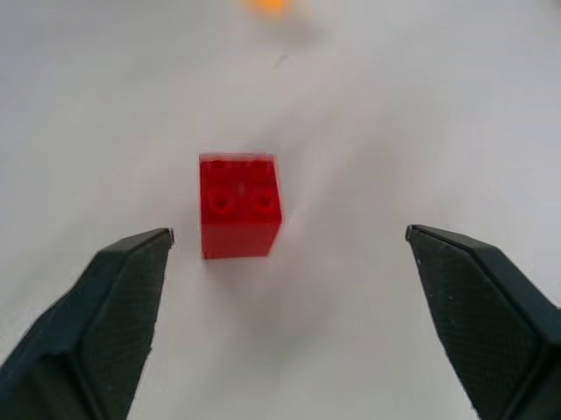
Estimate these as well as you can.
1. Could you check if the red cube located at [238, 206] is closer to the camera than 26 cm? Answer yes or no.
Yes.
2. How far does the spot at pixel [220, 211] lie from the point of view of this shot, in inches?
Close to 5.2 in.
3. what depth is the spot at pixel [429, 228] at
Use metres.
Estimated at 0.097 m.
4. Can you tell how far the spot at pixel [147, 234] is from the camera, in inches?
About 3.7 in from the camera.
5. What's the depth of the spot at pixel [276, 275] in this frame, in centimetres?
Looks like 16.8 cm.
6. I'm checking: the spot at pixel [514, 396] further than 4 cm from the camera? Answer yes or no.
Yes.
